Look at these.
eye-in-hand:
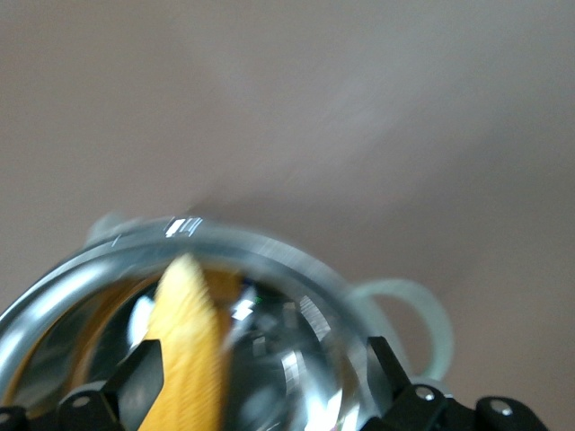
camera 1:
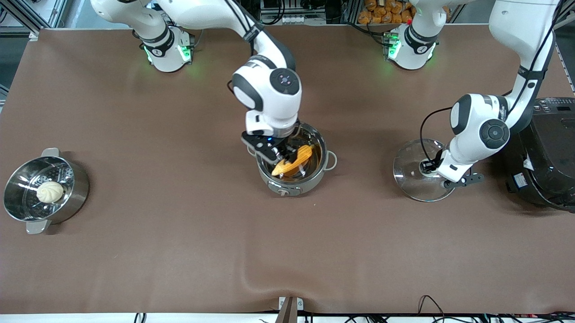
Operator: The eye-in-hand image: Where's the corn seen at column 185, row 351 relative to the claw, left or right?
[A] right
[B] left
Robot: B
